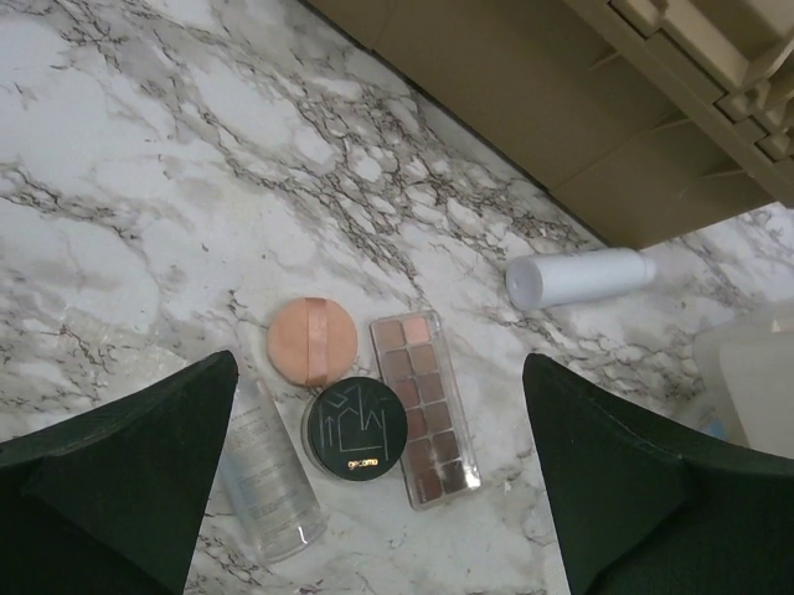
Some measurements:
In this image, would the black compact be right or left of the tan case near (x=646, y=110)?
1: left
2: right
1
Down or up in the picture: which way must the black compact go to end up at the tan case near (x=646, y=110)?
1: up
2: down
1
